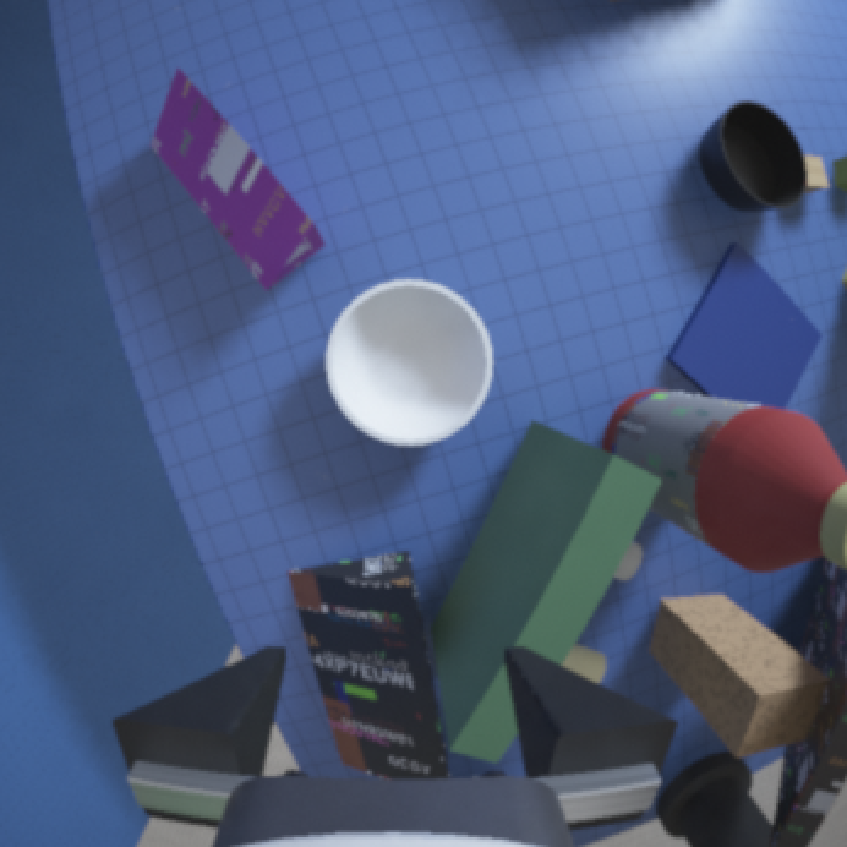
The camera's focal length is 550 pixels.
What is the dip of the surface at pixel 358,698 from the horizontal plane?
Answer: 35 deg
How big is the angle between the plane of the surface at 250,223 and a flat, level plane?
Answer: 48 deg
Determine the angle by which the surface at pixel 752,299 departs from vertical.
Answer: 90 deg
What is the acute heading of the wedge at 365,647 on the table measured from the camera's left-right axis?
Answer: 80 deg
